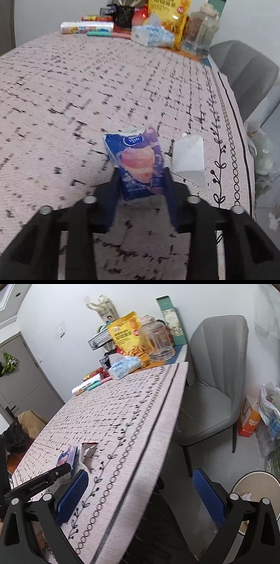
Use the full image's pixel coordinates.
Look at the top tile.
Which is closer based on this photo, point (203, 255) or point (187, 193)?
point (203, 255)

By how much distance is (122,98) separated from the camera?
213 millimetres

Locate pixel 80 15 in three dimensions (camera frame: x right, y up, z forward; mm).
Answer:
(-441, 900, 753)

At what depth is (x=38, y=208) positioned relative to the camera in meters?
0.099

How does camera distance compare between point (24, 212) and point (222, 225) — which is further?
point (24, 212)

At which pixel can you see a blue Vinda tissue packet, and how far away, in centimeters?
(138, 162), 12.1 centimeters

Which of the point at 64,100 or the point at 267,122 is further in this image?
the point at 267,122

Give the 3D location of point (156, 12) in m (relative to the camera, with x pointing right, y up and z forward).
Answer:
(0.068, 0.530, 0.463)

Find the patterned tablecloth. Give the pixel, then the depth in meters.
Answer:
(55, 104), 0.179 meters

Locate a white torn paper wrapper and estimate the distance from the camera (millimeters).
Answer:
(189,158), 145 millimeters

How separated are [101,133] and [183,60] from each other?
1.251ft

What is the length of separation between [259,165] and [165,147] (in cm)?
92.9

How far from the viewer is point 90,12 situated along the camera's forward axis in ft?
2.396

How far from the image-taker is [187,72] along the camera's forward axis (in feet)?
1.109

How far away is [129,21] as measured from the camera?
599 mm

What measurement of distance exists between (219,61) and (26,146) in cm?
95.2

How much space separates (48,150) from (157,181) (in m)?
0.113

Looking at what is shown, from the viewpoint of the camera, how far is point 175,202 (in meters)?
0.080

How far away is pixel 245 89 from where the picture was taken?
1.907 feet

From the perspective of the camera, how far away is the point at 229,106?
28.5 cm
